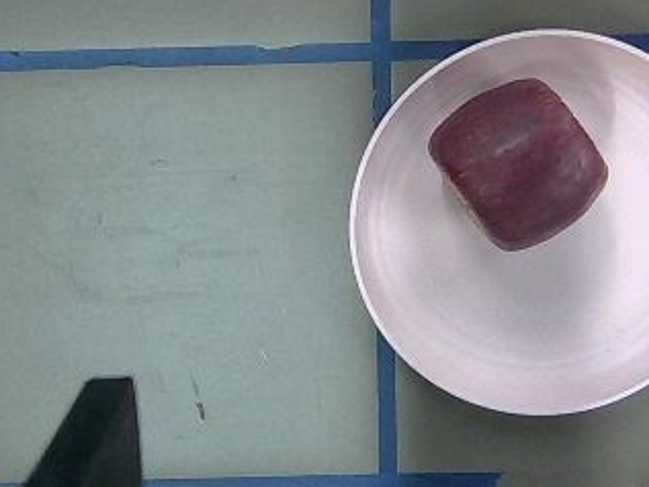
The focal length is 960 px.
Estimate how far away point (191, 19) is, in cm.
48.7
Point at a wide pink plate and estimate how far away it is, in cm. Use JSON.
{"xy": [557, 326], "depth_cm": 50.5}
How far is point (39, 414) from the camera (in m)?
0.52
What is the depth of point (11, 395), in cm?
51.9
